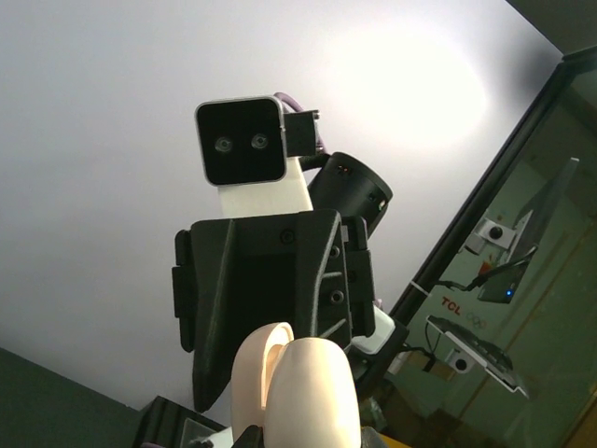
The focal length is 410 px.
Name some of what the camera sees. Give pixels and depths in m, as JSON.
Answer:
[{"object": "charging case", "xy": [314, 392], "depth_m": 0.088}]

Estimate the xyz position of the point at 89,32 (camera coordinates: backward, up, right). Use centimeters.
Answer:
(-60.1, 28.0, -30.6)

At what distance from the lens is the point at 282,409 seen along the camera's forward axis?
0.09 m

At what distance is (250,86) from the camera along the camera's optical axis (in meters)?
0.65

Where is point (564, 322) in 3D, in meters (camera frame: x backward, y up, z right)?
(-2.794, -0.700, 1.896)

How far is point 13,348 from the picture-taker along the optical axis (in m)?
0.63

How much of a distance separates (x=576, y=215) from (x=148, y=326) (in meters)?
2.96

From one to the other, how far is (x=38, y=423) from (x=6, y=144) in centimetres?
39.1

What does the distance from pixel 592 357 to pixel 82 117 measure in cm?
352.8

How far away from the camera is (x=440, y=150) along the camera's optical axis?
2.337ft

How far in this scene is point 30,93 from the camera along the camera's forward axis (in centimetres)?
59.8

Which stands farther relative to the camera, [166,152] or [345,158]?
[166,152]

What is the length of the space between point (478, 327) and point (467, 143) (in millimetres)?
2354

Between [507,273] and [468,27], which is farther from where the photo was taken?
[468,27]

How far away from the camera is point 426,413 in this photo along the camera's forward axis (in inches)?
110.60

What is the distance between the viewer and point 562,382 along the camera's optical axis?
2861mm

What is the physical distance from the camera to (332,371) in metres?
0.09

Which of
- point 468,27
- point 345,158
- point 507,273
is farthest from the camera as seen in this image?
point 468,27
